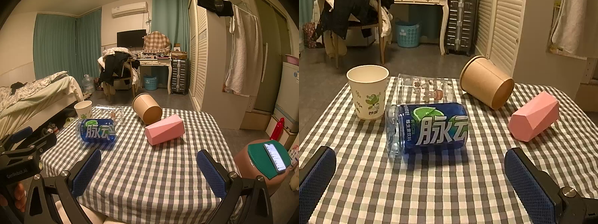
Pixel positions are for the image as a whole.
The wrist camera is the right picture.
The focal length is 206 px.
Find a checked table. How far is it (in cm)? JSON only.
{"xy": [427, 212], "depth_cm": 20.0}
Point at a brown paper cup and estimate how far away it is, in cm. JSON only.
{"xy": [488, 86], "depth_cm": 37.4}
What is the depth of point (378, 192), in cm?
22.1
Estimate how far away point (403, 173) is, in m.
0.251
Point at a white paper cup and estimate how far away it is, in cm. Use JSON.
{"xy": [368, 92], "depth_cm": 32.0}
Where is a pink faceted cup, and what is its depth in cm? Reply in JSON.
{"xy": [534, 120], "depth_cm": 28.7}
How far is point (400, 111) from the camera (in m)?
0.265
